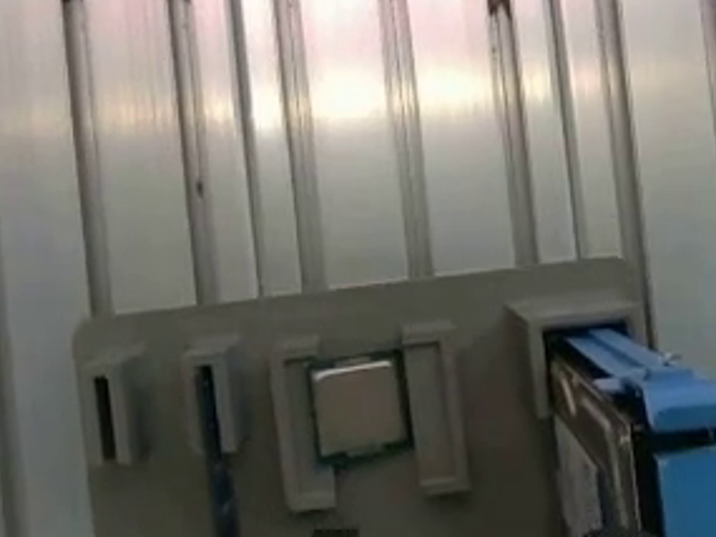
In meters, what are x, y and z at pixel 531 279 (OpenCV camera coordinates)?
(0.063, 0.004, 0.363)

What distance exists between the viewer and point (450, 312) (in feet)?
1.19

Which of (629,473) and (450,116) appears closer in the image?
(629,473)

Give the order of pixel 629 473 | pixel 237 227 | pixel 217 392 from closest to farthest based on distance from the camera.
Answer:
1. pixel 629 473
2. pixel 217 392
3. pixel 237 227

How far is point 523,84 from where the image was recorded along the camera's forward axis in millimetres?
366

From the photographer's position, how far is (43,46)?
37.5 cm

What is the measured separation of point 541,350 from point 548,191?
0.07m

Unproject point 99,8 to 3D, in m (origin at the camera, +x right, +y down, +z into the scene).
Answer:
(-0.097, -0.098, 0.373)

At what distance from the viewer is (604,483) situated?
0.25 m

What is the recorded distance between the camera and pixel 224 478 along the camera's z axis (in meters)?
0.36

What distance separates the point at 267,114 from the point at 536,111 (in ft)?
0.33

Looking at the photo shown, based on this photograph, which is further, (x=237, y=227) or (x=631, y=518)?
(x=237, y=227)

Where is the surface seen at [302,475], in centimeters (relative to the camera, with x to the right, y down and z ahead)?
(-1.9, 7.2, 36.0)

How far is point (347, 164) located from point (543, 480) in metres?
0.14

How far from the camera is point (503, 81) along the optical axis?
0.37 m

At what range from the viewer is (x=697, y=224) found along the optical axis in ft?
1.20

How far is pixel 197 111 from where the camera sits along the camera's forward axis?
1.243 feet

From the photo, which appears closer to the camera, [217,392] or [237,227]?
[217,392]

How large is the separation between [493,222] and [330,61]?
86 mm

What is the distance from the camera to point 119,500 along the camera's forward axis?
14.69 inches

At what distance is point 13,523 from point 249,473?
3.71 inches

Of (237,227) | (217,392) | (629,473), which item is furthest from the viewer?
(237,227)

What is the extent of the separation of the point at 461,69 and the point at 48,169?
158mm
